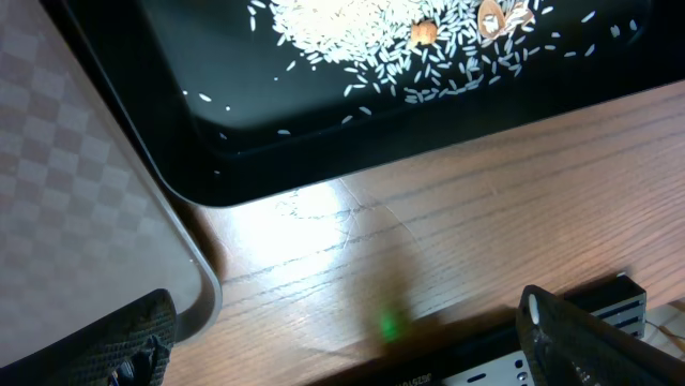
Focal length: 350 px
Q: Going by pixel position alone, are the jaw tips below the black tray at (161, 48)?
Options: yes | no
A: yes
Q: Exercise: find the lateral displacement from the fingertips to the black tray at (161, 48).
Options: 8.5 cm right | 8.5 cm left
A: 8.5 cm left
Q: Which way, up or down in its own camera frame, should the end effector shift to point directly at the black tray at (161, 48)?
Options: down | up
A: up
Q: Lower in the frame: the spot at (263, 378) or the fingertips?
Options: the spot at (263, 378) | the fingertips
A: the spot at (263, 378)
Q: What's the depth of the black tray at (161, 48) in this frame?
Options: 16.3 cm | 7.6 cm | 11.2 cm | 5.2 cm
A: 16.3 cm
